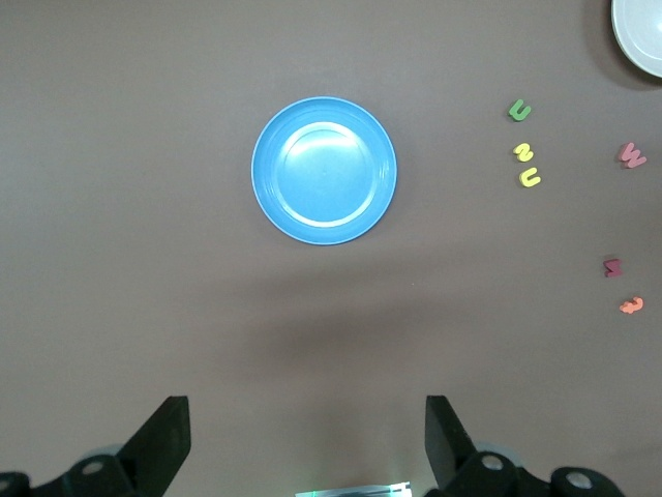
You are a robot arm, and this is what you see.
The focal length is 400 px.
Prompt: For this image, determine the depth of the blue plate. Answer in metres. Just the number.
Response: 0.561

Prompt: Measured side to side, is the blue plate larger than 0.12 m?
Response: yes

